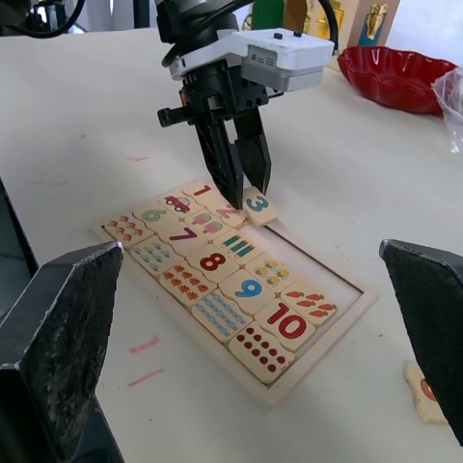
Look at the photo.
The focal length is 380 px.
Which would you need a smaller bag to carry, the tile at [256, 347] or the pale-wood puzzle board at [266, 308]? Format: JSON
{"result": "the tile"}
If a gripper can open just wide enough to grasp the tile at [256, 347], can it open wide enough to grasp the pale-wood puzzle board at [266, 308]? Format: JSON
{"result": "no"}
